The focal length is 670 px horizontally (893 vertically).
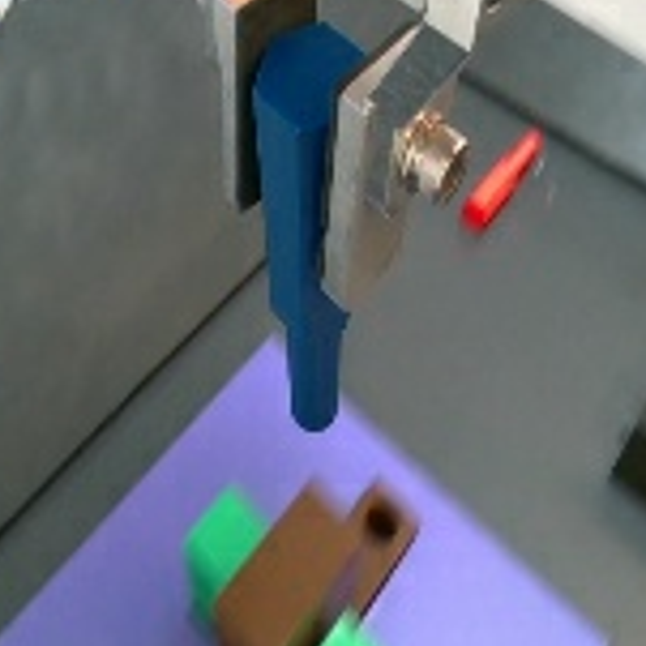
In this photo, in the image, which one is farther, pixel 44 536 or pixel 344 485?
pixel 44 536

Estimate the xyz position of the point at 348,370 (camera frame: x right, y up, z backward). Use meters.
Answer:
(0.018, -0.026, -0.495)

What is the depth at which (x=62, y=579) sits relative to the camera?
0.341m

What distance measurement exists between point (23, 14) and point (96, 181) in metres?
0.092

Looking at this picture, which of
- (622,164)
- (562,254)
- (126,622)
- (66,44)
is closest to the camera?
(126,622)

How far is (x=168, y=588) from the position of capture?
1.126 feet

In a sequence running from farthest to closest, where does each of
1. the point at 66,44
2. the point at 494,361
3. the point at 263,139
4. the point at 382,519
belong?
the point at 494,361 → the point at 66,44 → the point at 382,519 → the point at 263,139

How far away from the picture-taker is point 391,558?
35.1 centimetres

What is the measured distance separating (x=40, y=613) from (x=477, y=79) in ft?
1.783

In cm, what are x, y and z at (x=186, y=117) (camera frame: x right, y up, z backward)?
(-10.3, 11.5, -49.7)

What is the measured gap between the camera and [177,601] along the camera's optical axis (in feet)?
1.115

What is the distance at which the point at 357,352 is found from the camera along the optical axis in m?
0.503

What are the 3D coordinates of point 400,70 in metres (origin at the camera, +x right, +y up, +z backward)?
(0.012, 0.031, -0.112)

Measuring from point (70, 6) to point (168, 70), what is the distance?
0.076 m

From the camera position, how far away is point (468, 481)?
45.2 centimetres

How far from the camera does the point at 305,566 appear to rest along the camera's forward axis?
0.270 metres

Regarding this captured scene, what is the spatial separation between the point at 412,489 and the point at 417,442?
82 mm

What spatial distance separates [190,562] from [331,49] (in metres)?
0.215

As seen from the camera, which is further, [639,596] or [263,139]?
[639,596]

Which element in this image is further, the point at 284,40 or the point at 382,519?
the point at 382,519

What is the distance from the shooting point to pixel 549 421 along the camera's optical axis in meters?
0.481

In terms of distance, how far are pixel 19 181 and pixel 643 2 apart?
1.389ft

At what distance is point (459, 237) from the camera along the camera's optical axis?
57.3 cm
